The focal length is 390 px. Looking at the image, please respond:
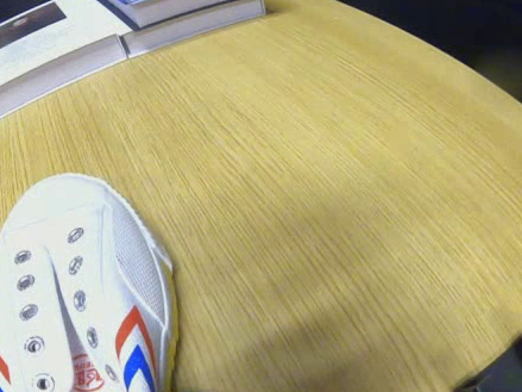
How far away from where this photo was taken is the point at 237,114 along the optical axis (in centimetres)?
27.5

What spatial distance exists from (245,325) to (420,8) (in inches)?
32.72

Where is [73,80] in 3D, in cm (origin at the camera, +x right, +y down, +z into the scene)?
(-16.8, -13.2, 32.6)

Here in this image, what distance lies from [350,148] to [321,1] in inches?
11.33

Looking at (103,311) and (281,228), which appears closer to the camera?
(103,311)

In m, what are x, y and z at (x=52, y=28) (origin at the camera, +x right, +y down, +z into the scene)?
(-0.214, -0.226, 0.356)

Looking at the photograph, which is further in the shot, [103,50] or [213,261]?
[103,50]

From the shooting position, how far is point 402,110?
0.883 ft

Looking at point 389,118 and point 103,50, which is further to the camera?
point 103,50

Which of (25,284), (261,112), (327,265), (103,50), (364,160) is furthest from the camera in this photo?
(103,50)

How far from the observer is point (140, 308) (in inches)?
5.43

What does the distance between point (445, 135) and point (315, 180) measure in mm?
109

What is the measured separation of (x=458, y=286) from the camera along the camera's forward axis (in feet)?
0.582

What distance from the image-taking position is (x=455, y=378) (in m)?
0.147

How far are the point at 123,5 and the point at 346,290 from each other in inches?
12.46

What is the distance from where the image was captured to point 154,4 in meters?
0.297

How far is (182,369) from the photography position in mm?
155

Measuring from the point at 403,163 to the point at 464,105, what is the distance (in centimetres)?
10.2

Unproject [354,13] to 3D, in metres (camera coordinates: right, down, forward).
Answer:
(0.118, -0.232, 0.389)

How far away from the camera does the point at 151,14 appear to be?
1.004ft

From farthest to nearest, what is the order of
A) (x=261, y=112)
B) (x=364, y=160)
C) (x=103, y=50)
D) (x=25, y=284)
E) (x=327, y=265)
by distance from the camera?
(x=103, y=50) → (x=261, y=112) → (x=364, y=160) → (x=327, y=265) → (x=25, y=284)

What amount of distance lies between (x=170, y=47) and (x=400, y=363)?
0.352 m

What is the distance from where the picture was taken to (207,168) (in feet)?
0.785
